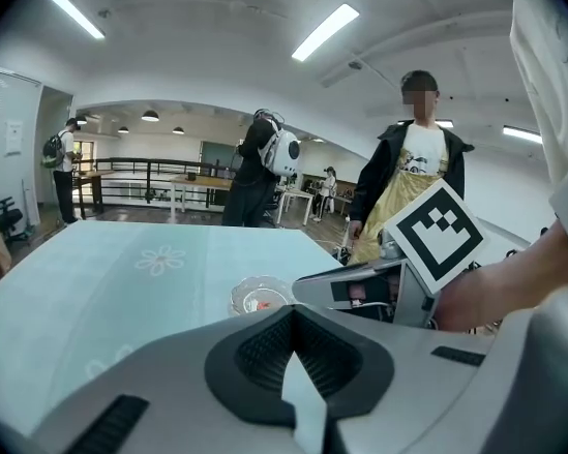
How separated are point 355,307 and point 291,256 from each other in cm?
45.5

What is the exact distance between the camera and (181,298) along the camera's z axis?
29.3 cm

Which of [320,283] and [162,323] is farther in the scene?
[162,323]

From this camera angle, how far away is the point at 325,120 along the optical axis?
314.2cm

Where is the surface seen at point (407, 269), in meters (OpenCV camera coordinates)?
(0.090, 0.031, 0.094)

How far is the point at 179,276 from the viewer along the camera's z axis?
0.351 metres

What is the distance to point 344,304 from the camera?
0.419 ft

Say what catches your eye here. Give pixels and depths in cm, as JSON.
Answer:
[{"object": "shrimp", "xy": [263, 304], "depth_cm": 33.4}]

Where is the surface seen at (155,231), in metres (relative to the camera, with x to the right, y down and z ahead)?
(-0.508, 0.012, 0.523)

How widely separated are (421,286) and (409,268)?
0.017 meters

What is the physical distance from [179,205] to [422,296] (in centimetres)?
325.8

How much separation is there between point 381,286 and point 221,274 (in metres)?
0.394

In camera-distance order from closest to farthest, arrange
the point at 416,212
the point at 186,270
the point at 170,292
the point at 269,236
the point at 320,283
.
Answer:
the point at 416,212
the point at 320,283
the point at 170,292
the point at 186,270
the point at 269,236

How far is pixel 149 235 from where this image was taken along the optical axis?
1.588 ft

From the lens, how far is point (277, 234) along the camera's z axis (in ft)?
2.499

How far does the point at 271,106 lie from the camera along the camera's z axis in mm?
2632

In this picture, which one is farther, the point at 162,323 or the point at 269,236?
the point at 269,236

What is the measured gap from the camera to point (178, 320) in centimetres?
24.3
